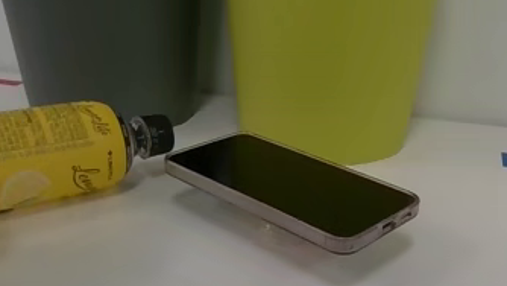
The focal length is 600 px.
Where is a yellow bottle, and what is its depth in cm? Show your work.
Pixel: (47, 157)
Endpoints: (64, 104), (77, 197)
Apparent size = √((77 − 64)² + (197 − 104)²) = 94 px
Physical size ≈ 6.5 cm
Depth = focal length × physical size ÷ apparent size = 600 × 6.5 ÷ 94 = 41.5 cm
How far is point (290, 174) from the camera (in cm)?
39.0
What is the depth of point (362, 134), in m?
0.52
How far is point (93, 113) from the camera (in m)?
0.41
